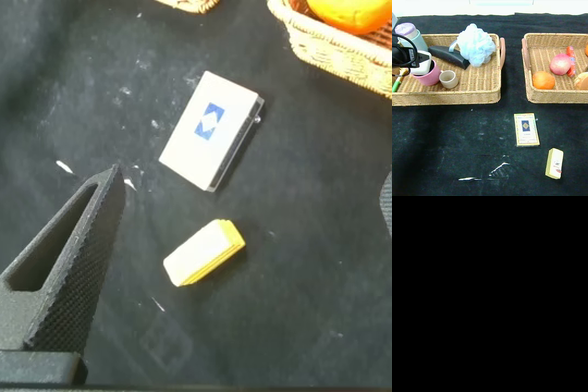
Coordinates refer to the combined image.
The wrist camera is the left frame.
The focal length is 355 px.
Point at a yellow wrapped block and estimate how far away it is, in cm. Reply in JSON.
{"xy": [204, 253], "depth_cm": 30.0}
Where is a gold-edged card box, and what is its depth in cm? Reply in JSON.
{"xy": [211, 131], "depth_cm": 32.8}
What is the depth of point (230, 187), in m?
0.331
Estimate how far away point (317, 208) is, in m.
0.294
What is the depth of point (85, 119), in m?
0.421
